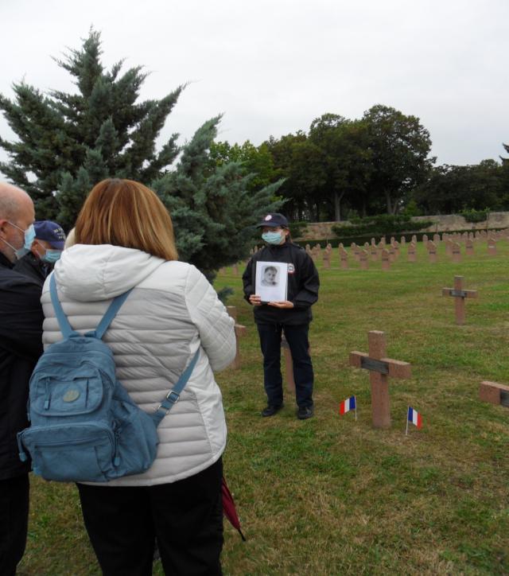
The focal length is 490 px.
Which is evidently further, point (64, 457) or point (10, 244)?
point (10, 244)

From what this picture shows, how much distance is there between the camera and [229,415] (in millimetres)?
4977

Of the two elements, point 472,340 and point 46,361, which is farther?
point 472,340

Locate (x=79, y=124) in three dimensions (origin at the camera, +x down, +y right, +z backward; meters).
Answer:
(-2.80, -3.00, -8.42)

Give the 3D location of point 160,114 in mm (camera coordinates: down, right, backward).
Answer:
(-3005, -1637, -8555)

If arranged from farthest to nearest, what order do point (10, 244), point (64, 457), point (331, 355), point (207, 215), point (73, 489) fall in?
point (207, 215) > point (331, 355) > point (73, 489) > point (10, 244) > point (64, 457)

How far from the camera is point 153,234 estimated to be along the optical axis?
5.85 feet

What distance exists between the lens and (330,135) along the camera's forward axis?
5809 centimetres

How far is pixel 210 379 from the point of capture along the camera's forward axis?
1898 millimetres

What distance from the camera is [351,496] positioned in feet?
10.7

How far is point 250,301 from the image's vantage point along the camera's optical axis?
14.9 feet

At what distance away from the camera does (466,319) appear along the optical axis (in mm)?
8766

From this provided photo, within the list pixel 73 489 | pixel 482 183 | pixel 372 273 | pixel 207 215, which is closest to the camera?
pixel 73 489

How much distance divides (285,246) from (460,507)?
8.23 ft

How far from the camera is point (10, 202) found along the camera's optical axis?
85.0 inches

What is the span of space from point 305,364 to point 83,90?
671 centimetres

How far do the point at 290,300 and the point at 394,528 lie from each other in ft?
6.94

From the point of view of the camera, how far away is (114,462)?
1616mm

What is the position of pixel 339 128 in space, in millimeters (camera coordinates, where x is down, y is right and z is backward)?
(-19169, 10182, -59188)

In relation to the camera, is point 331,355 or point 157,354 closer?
point 157,354

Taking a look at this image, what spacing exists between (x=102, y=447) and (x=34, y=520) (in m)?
2.27

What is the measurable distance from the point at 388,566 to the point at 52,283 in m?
2.20

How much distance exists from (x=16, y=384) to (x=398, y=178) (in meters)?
63.0
